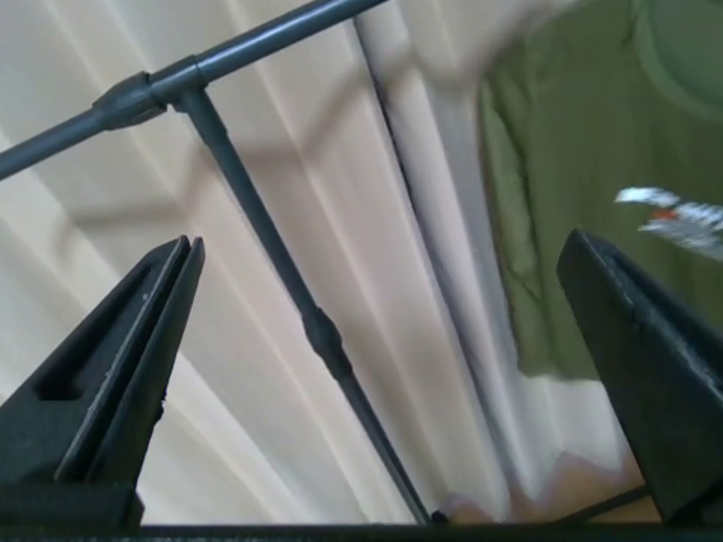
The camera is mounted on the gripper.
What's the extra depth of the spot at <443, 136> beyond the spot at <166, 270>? 449 mm
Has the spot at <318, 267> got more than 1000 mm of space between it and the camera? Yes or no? No
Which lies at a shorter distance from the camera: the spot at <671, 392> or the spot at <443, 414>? The spot at <671, 392>
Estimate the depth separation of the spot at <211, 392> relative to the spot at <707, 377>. 624 mm
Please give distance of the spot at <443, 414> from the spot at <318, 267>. 409 mm
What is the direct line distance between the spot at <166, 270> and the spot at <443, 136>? 498 mm
